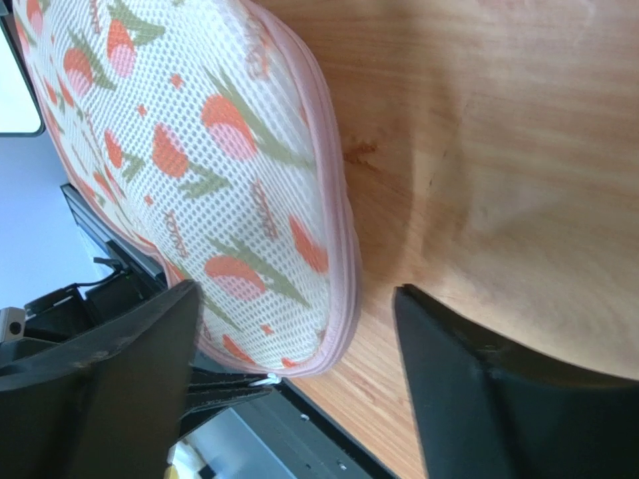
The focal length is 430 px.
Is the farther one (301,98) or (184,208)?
(184,208)

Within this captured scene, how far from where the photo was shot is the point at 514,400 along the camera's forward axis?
0.063m

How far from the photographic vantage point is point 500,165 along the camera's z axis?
0.415 ft

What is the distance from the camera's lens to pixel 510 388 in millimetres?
64

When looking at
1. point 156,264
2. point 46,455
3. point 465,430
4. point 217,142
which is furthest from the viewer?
point 156,264

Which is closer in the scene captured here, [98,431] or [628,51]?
[98,431]

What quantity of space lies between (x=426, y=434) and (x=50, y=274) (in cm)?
82.9

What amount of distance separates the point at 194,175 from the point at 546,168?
115mm

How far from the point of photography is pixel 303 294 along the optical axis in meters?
0.155

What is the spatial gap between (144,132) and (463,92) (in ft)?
0.386

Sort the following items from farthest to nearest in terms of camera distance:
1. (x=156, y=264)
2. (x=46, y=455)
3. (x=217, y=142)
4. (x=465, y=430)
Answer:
1. (x=156, y=264)
2. (x=217, y=142)
3. (x=465, y=430)
4. (x=46, y=455)

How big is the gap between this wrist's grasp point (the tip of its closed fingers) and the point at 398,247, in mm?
49

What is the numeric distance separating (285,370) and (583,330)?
116 mm

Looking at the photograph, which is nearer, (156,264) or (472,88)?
(472,88)

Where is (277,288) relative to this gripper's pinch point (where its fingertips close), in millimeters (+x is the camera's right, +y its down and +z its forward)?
(-8, 2, 14)

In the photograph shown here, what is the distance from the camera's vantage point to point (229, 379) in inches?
8.56

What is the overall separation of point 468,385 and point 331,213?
0.066 m

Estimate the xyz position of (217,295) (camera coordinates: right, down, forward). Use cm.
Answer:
(-4.6, 2.5, 18.9)

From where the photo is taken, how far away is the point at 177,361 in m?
0.116

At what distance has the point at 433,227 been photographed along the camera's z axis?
0.155m

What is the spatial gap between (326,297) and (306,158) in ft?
0.161

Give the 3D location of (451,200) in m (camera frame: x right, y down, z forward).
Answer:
(0.043, -0.013, 0.144)

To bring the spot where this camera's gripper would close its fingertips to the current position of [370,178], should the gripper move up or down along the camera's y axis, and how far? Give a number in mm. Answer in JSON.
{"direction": "up", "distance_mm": 40}

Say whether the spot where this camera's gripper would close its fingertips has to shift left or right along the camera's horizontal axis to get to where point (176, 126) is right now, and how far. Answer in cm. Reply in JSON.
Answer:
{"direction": "left", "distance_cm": 4.3}

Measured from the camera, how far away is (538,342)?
144 mm

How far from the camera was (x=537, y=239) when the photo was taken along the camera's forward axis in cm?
12.9

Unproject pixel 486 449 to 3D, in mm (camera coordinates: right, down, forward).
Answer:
(28, 35, 73)
